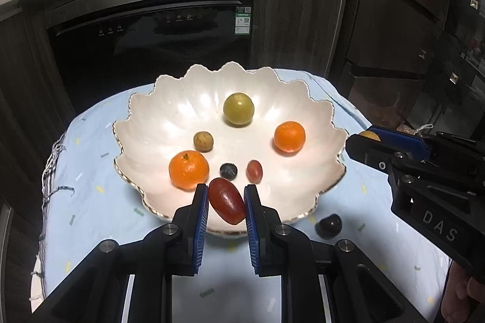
### Which of the two, the green fruit at x=238, y=109 or the red oval fruit at x=225, y=198, is wider in reality?
green fruit

### With respect to the picture, does the red oval fruit at x=225, y=198 head down or up to reach the green fruit at x=238, y=109?
up

### Which side of the green fruit at x=238, y=109 is the white scalloped bowl at x=161, y=125 on in the image, left or right?
left

### Seen from the camera, does the green fruit at x=238, y=109 appear closer or farther than the blue cloth at x=225, y=307?
farther

### Imagine the robot picked up the red oval fruit at x=225, y=198 and placed it at the white scalloped bowl at x=161, y=125. Would it have moved the object closer to the camera or farther from the camera?
farther

### If someone slid the red oval fruit at x=225, y=198 over to the white scalloped bowl at x=161, y=125, would it travel up or down in the frame?
up

